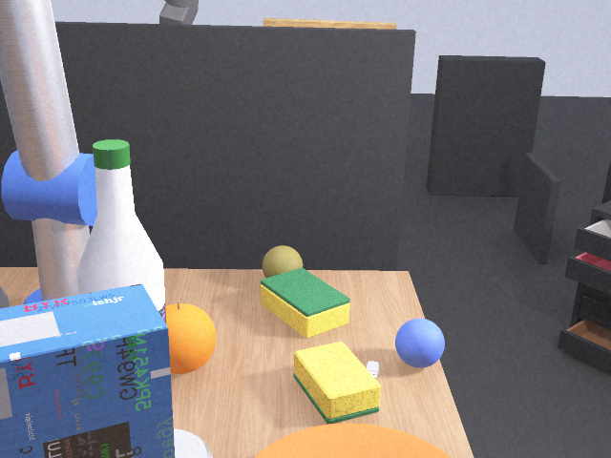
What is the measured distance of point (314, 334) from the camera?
93.1 cm

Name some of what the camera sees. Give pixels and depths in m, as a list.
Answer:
- sponge (305,301): 0.937 m

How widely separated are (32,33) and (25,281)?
0.417 metres

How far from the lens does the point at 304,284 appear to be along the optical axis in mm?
979

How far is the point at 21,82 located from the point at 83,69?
37.9cm

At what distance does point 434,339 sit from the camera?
33.39 inches

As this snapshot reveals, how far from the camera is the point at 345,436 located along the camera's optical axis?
733mm

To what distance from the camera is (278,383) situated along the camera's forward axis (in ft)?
2.757

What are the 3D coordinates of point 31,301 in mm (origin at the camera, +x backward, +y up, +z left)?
(-924, -88, 337)

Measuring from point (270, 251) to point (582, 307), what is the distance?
57.66 inches

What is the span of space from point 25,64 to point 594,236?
5.378ft

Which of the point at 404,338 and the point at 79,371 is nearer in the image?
the point at 79,371

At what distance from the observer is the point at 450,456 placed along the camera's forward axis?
2.306ft

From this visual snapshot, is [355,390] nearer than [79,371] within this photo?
No

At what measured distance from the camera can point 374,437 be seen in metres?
0.732

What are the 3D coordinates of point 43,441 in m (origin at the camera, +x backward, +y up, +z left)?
(-0.392, -0.111, 0.136)

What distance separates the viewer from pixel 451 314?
2396mm

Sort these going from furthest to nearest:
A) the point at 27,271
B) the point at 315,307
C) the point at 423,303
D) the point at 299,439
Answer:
the point at 423,303 → the point at 27,271 → the point at 315,307 → the point at 299,439
